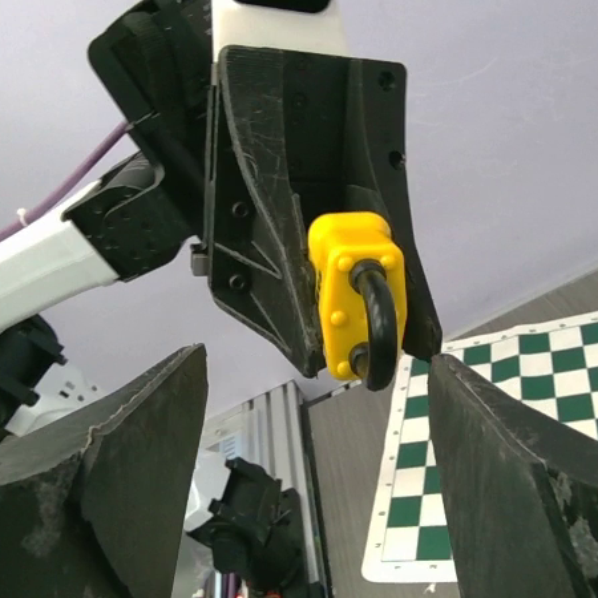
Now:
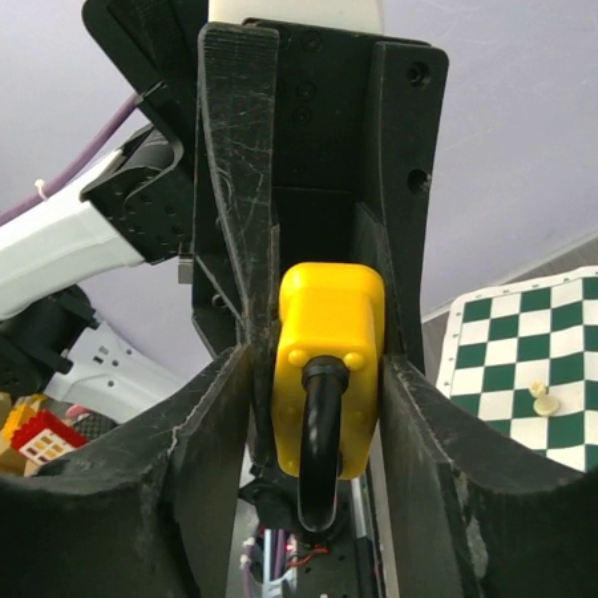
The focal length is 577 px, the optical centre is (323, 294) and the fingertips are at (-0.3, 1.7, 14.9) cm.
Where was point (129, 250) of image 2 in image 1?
[105, 267]
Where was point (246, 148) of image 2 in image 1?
[264, 137]
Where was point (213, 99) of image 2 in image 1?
[235, 101]
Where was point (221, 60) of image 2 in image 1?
[239, 71]
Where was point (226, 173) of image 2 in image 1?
[251, 156]
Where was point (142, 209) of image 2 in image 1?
[121, 224]
